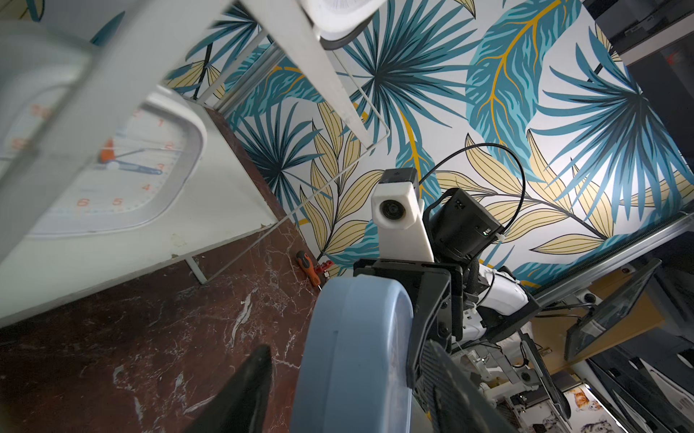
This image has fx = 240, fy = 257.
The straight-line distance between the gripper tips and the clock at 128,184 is 160 mm.
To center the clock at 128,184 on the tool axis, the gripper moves 134 mm left and 37 mm up.
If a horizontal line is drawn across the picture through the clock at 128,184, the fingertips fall below it.
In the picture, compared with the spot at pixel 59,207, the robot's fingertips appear lower.
